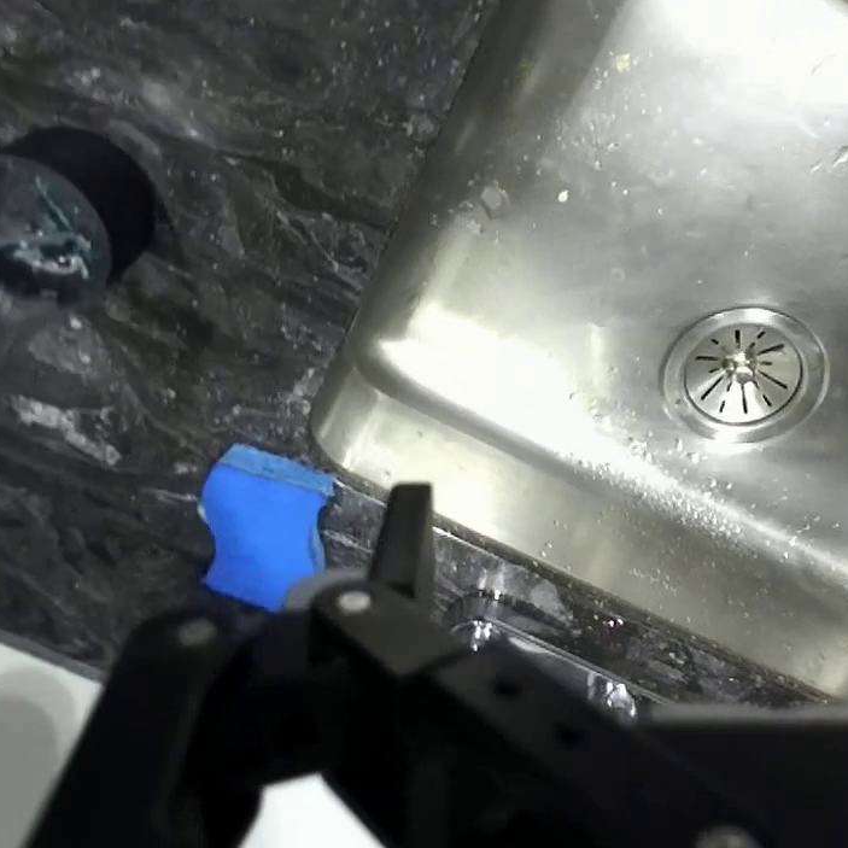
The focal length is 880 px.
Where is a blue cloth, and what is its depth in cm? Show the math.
Pixel: (268, 493)
Endpoints: (201, 508), (322, 549)
Size in the image = √((322 - 201)² + (549 - 508)²) = 128 px
Real size ≈ 8.0 cm
Distance = focal length × real size / size in the image = 880 × 8.0 / 128 = 55.0 cm
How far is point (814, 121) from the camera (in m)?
0.536
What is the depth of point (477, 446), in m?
0.649
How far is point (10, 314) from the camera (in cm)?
37.0
